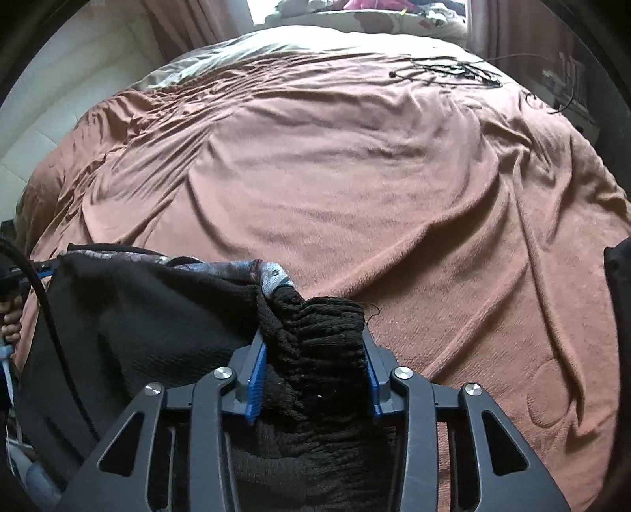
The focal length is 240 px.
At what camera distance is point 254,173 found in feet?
0.761

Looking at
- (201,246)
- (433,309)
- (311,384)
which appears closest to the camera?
(311,384)

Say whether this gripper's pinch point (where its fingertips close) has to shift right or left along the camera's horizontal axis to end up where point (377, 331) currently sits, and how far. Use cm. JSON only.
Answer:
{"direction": "right", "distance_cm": 3.6}

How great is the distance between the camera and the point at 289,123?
0.865 ft

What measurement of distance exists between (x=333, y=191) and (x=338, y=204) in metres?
0.017

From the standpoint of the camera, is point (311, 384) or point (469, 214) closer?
point (311, 384)

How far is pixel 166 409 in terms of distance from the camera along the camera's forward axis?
63 millimetres

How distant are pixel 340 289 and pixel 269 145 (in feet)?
0.615

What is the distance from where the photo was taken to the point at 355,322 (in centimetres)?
11.1

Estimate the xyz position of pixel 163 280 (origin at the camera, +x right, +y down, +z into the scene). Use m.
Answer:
(-0.095, 0.005, 0.139)

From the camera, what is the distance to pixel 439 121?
0.231m

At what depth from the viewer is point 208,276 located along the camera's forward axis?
13.4 cm

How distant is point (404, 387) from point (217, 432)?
0.193 feet

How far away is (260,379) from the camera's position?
89mm

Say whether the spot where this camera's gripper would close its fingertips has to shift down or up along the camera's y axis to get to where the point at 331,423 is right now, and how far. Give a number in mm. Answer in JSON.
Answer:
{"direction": "down", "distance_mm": 32}

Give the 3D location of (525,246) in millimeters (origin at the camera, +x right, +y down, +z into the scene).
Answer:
(170, -20, 151)

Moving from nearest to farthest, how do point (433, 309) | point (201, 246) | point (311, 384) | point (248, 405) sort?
point (248, 405) → point (311, 384) → point (433, 309) → point (201, 246)

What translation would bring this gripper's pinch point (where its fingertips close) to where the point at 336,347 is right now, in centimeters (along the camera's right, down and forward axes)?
(0.8, -0.5, -2.6)

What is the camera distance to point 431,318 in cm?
14.0

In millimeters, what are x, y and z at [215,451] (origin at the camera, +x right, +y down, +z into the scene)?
(-24, 44, 47)

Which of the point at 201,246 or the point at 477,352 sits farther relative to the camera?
the point at 201,246

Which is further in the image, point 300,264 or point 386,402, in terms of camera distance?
point 300,264

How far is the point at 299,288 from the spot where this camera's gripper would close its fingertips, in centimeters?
4.6

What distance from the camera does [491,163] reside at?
0.192m

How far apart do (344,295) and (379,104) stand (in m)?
0.248

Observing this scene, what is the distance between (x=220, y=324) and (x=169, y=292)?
4.0cm

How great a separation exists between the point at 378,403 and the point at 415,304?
87 mm
